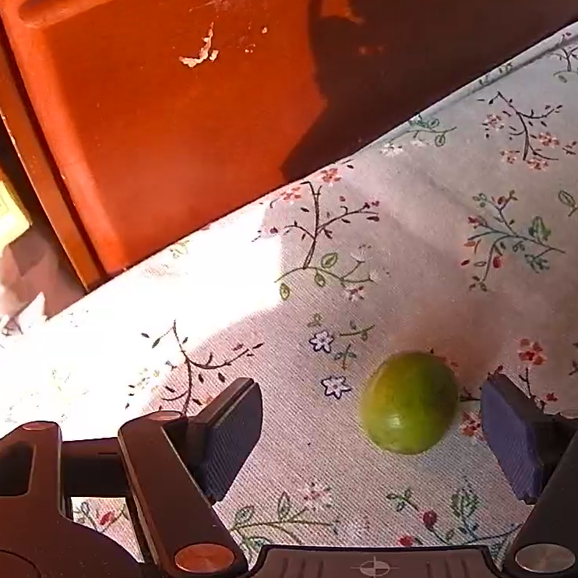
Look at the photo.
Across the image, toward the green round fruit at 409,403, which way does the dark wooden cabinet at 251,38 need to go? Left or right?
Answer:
Right
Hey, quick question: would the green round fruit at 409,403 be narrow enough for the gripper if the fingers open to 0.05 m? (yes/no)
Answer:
Yes
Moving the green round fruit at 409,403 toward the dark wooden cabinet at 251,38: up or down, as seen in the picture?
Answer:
Up
